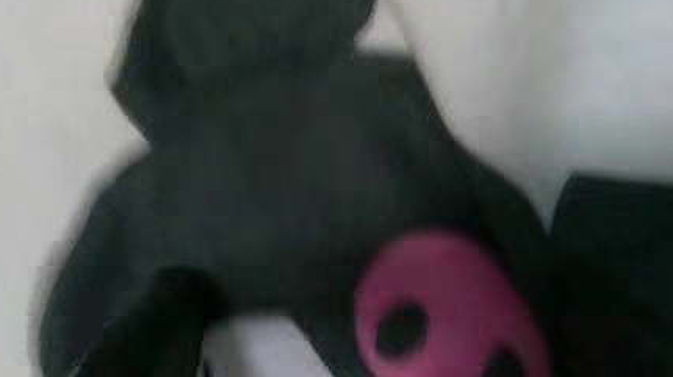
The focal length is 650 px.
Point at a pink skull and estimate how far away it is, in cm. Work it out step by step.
Pixel: (448, 338)
Opposite edges: (365, 365), (524, 298)
Size in the image = √((524 - 365)² + (365 - 298)²) = 173 px
Actual size ≈ 2.5 cm
Depth = focal length × actual size / size in the image = 650 × 2.5 / 173 = 9.4 cm
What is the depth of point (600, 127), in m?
0.094
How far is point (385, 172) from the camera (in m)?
0.095
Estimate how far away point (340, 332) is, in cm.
9.6
